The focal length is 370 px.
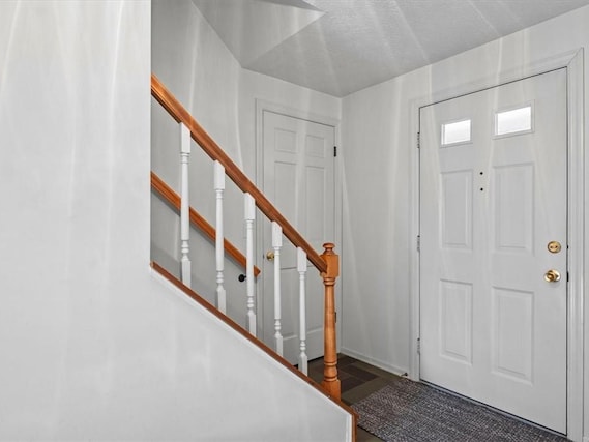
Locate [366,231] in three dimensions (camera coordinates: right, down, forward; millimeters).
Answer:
(610, 86, 3097)

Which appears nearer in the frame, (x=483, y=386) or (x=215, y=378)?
(x=215, y=378)

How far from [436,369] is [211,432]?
1.76m

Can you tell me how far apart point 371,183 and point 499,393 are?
67.3 inches

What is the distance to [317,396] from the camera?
5.91 ft

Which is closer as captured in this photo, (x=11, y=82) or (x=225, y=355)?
(x=11, y=82)

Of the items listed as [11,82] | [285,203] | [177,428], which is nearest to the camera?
[11,82]

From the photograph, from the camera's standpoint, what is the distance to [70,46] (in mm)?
1240

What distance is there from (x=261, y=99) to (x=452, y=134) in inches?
55.1

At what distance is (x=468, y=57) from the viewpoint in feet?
7.80

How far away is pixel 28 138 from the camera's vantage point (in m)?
1.18

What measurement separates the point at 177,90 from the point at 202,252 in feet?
3.43

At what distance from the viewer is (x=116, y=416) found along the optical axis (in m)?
1.31

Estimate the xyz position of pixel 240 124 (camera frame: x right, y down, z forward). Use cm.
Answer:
(-39, -70, 270)

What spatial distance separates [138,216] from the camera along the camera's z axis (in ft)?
4.47

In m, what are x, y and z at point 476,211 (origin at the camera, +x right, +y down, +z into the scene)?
(1.18, -0.06, 2.37)

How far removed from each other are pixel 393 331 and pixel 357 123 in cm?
173

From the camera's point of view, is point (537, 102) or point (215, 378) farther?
point (537, 102)

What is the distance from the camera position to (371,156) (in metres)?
3.03

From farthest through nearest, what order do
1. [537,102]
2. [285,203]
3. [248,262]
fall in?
[285,203], [537,102], [248,262]

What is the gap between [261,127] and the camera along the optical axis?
280 cm

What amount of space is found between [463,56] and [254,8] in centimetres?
138

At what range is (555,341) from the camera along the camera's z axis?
2018 mm
